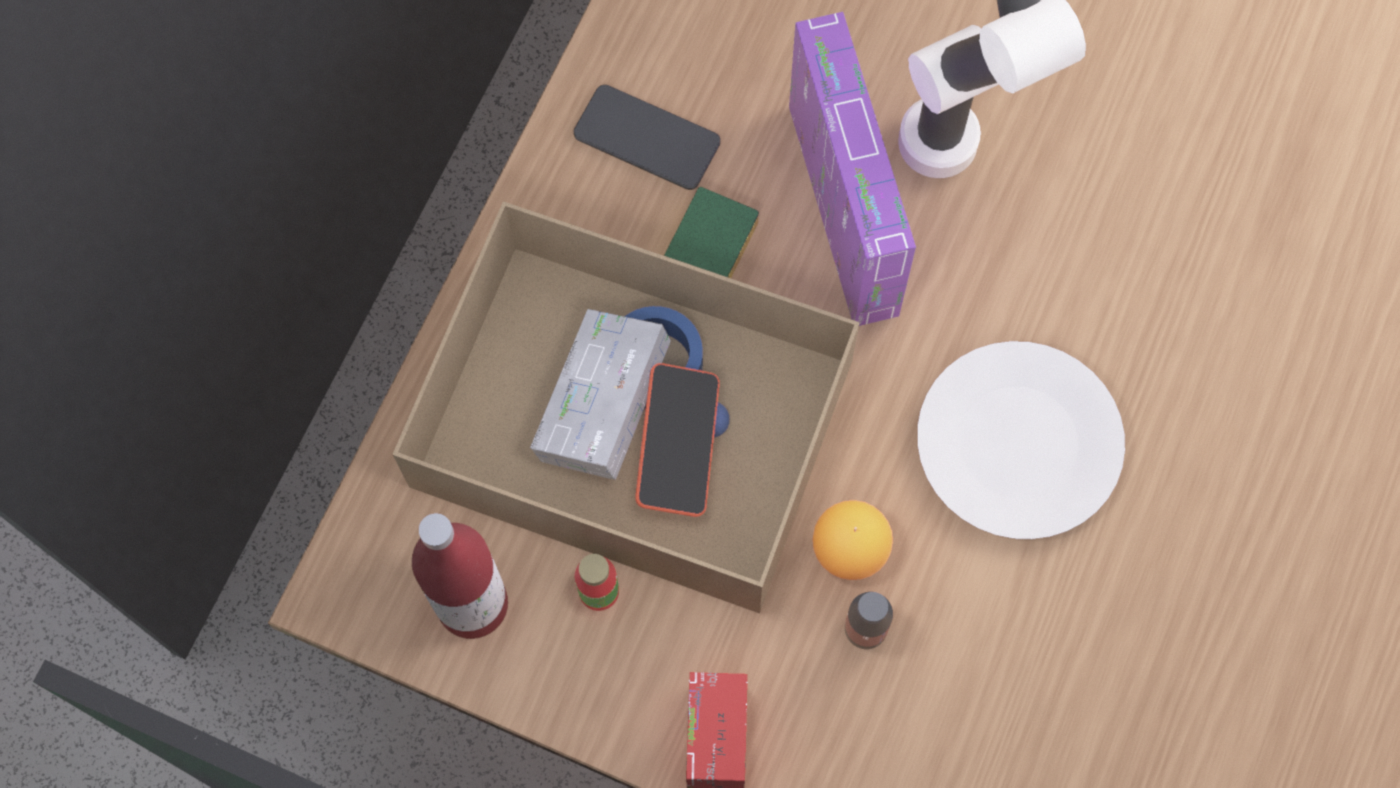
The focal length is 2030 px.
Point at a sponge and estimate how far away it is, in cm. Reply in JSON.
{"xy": [713, 233], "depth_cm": 223.9}
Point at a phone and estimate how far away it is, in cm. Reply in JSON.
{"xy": [677, 440], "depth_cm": 210.6}
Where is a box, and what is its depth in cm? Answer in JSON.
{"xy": [716, 730], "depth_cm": 202.2}
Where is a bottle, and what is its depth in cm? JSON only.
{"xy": [597, 582], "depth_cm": 204.3}
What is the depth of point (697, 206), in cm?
225.0
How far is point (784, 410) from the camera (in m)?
2.202
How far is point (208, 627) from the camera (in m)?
2.910
